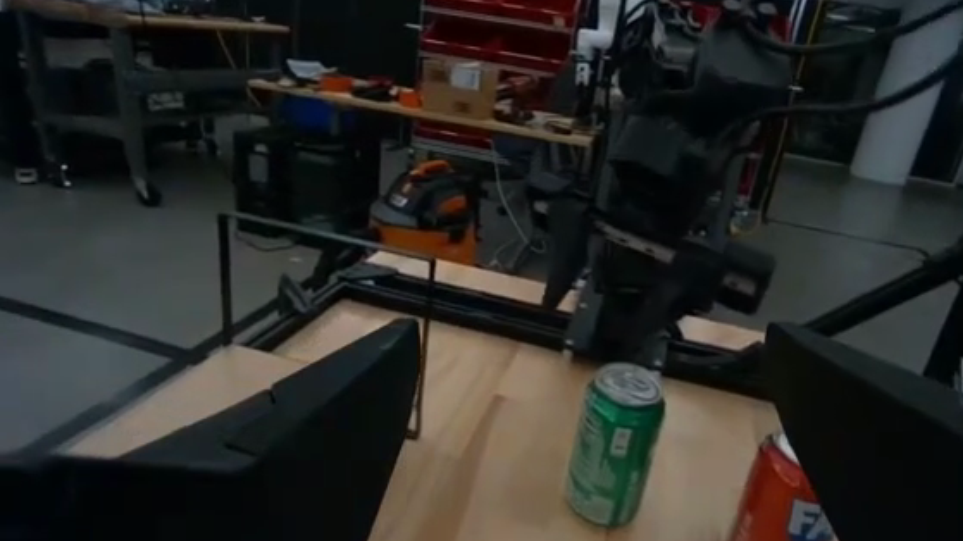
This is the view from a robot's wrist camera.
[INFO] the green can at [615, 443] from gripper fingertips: 0.332m
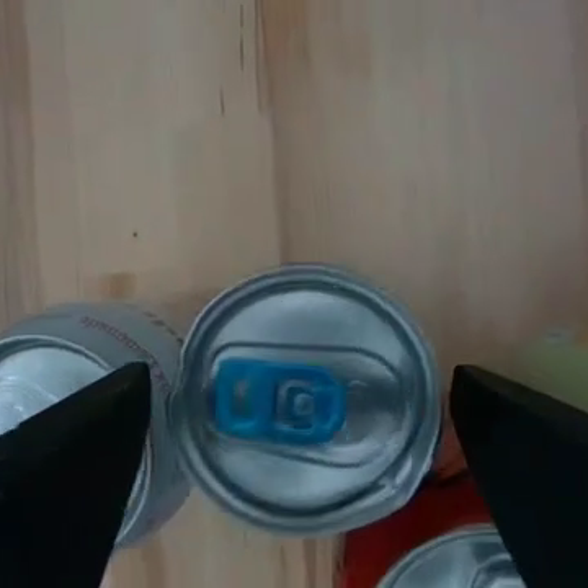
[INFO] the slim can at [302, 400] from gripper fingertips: 0.010m
